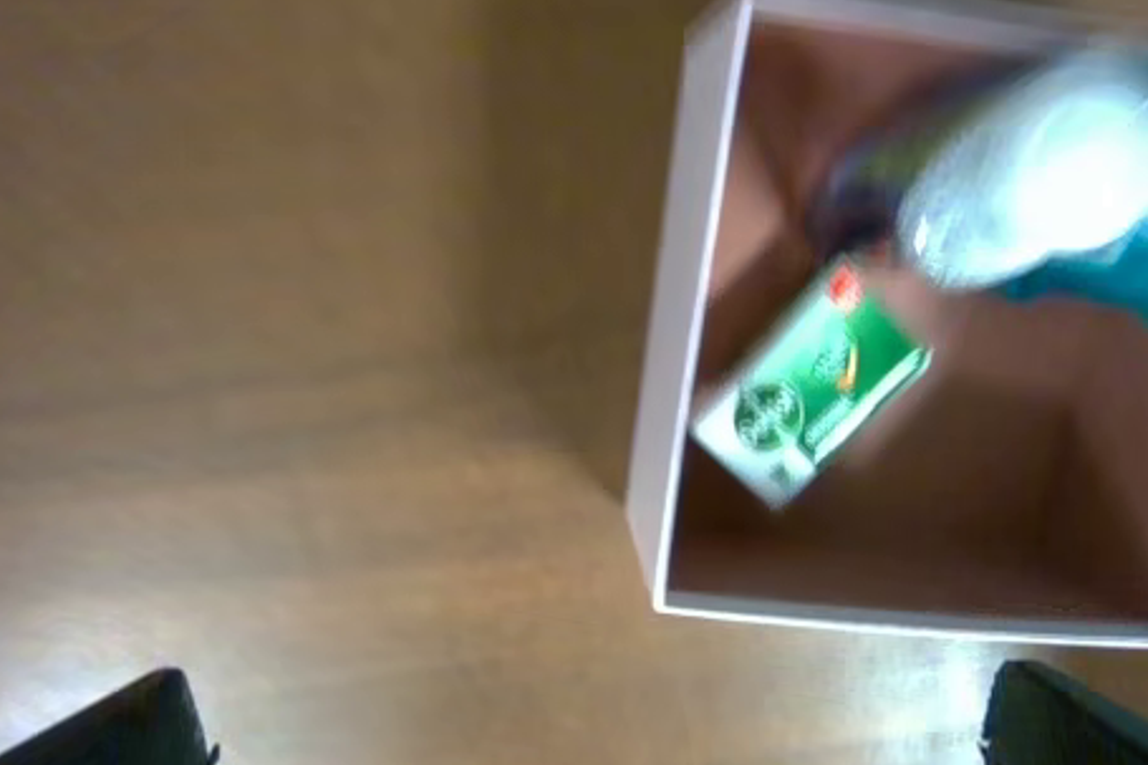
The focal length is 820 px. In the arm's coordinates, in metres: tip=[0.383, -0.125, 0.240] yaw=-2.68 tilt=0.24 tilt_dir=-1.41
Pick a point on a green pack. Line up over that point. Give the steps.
Green pack: at (831, 367)
Going straight down, the gripper lands at: (562, 364)
Error right in the image ≈ 0.103 m
Error up in the image ≈ 0.003 m
Image right, in the arm's axes = (cos(yaw), sin(yaw)) = (cos(-2.68), sin(-2.68)) = (-0.895, -0.445)
Image up, in the arm's axes = (-sin(yaw), cos(yaw)) = (0.445, -0.895)
Move = error right × image right + error up × image up = 0.103 × (-0.895, -0.445) + 0.003 × (0.445, -0.895) = (-0.091, -0.049) m
New position = tip + move = (0.383, -0.125) + (-0.091, -0.049) = (0.292, -0.174) m
Length of the move = √((-0.091)² + (-0.049)²) = 0.103 m
Already lined up (within 0.02 m)? 0.103 ≥ 0.02, so no
